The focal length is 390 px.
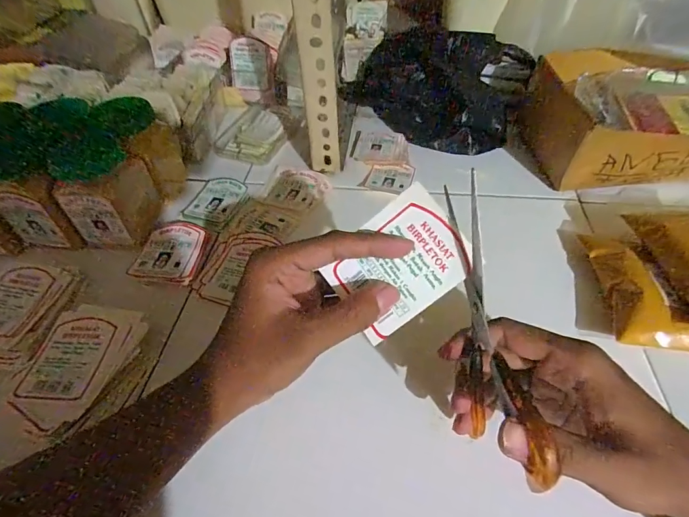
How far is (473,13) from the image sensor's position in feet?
1.846

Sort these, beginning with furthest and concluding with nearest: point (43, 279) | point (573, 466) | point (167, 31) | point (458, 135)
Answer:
point (167, 31) → point (458, 135) → point (43, 279) → point (573, 466)

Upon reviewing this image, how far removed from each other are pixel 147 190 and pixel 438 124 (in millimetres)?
367

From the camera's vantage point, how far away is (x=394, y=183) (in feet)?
1.552

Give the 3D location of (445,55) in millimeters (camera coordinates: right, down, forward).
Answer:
(136, -272, 523)

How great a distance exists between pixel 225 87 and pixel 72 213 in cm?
30.0

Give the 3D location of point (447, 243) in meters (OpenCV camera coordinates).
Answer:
(0.060, -0.009, 0.225)

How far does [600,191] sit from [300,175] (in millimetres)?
357

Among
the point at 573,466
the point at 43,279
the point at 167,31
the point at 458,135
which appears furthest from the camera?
the point at 167,31

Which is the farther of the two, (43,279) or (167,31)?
(167,31)

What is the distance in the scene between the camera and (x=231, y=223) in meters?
0.431

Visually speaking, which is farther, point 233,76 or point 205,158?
point 233,76

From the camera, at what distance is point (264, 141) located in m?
0.520

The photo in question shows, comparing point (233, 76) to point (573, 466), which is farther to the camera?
point (233, 76)

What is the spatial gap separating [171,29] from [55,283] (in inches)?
19.29

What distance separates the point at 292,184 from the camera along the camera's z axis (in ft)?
1.556

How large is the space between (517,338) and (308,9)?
329 mm

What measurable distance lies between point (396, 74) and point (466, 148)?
15.4cm

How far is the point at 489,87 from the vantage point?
49.9 centimetres

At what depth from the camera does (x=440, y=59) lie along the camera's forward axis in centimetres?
52.5

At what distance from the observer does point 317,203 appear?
1.494ft

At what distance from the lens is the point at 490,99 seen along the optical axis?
0.499 m

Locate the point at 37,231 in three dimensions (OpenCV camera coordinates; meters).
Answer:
(-0.316, -0.027, 0.401)
